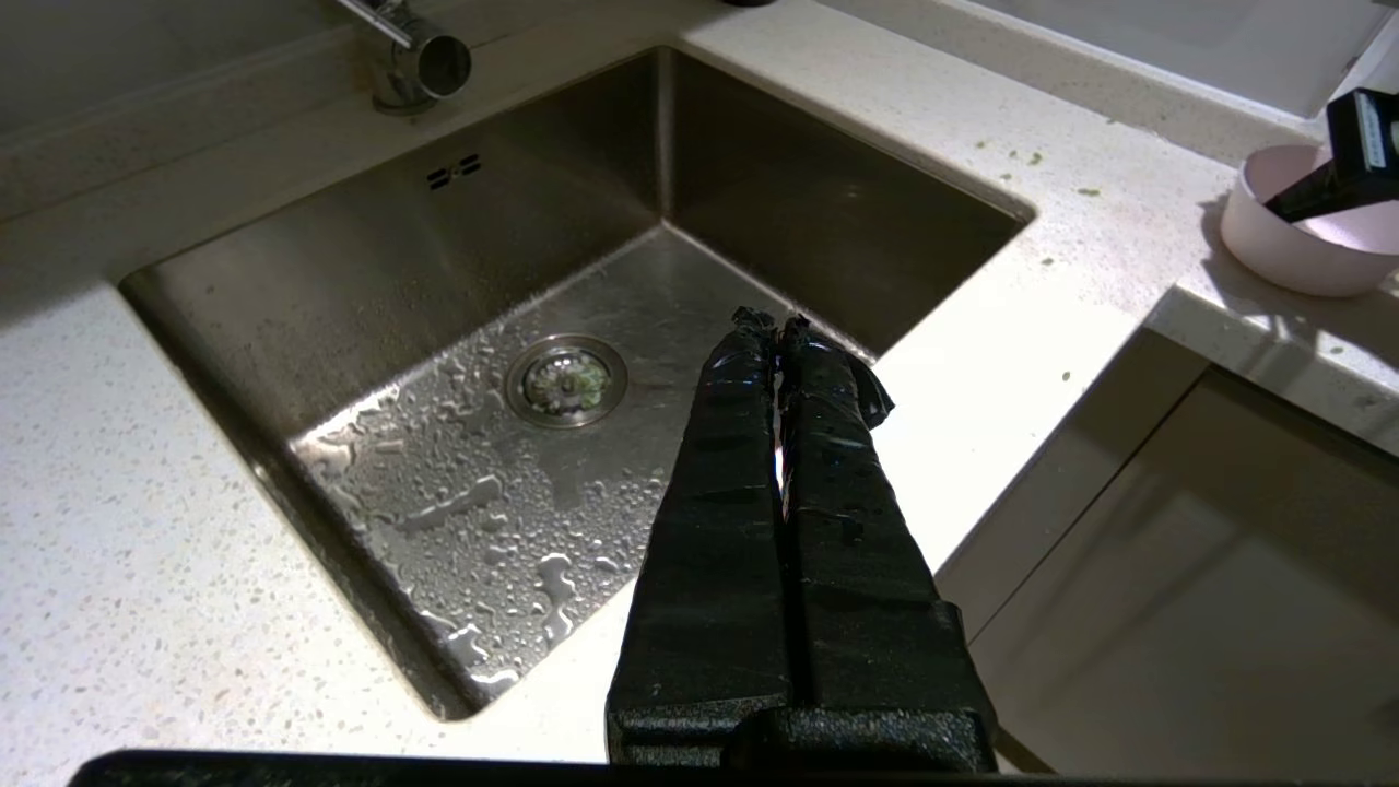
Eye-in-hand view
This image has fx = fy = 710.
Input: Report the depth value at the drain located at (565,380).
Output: About 67.6 cm from the camera.
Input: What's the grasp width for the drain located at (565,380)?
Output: 11.3 cm or so.
